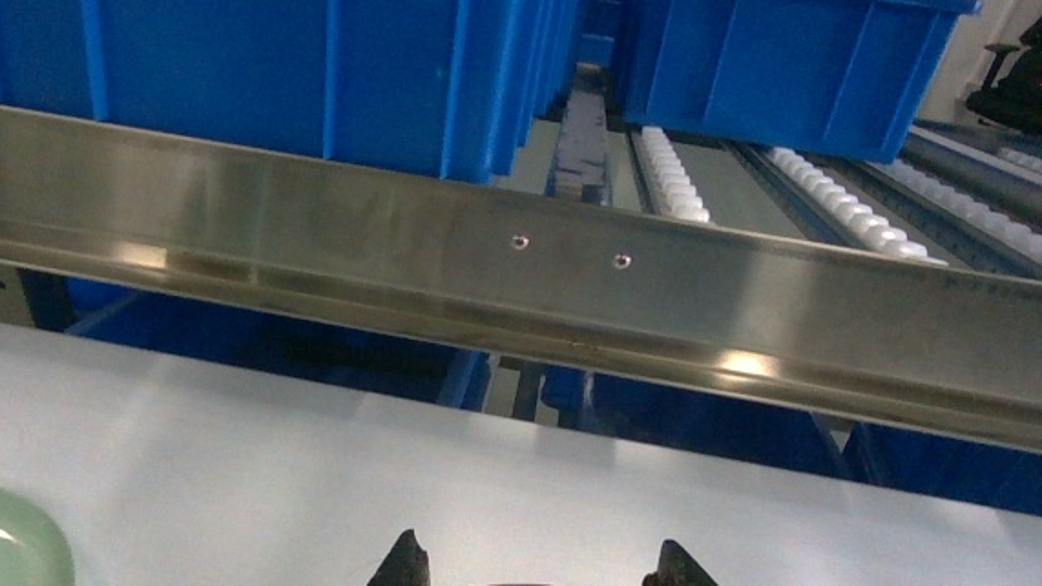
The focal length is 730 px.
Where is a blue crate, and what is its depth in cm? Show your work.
Position in the image: (816, 62)
Edge pixels: (621, 32), (929, 81)
Size in the image = sqrt((929 - 621)^2 + (81 - 32)^2) = 312 px
True size ≈ 33.9 cm
Distance = focal length * true size / size in the image = 730 * 33.9 / 312 = 79.3 cm
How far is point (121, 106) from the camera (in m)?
0.407
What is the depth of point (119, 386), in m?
0.505
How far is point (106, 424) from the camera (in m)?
0.475
